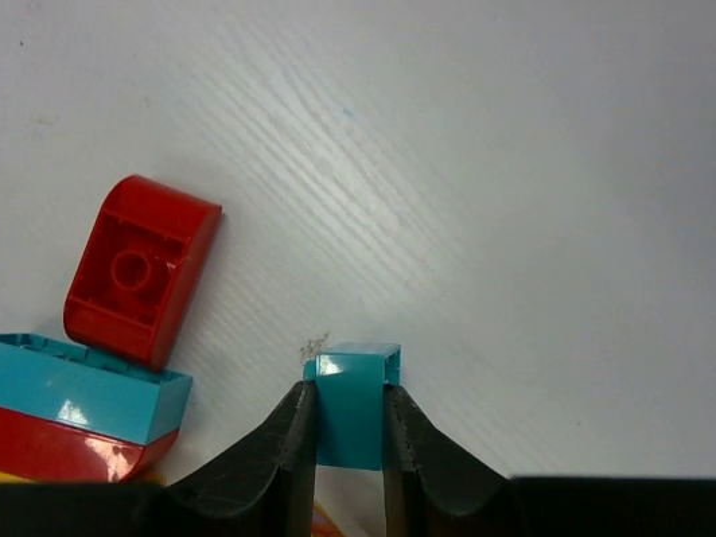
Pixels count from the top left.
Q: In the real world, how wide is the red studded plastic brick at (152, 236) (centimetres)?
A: 3.5cm.
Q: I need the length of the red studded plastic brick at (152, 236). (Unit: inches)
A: 2.2in.
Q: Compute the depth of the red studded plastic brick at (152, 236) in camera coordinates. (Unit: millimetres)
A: 169mm.
